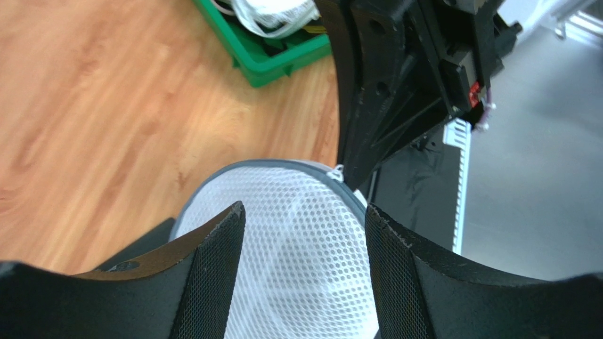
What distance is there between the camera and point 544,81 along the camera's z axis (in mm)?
534

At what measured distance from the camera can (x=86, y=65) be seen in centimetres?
36.5

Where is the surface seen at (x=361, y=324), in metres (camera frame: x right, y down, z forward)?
(0.034, 0.091, 0.183)

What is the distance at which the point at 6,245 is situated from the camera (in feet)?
0.963

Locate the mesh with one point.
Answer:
(297,246)

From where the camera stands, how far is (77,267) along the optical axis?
0.985 ft

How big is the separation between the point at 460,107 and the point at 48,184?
0.390m

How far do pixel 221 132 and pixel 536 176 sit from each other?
471 mm

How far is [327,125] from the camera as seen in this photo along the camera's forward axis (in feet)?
1.354

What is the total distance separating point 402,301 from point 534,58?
2.118ft

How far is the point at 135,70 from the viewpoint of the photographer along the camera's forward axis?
0.377 meters

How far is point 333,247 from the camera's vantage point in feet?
0.600

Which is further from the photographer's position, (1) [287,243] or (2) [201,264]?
(1) [287,243]

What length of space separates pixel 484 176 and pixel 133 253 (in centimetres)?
46.3

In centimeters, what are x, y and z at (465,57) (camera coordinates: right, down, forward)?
(7.3, -5.2, 13.9)

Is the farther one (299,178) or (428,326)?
(299,178)

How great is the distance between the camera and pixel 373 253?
0.128 meters
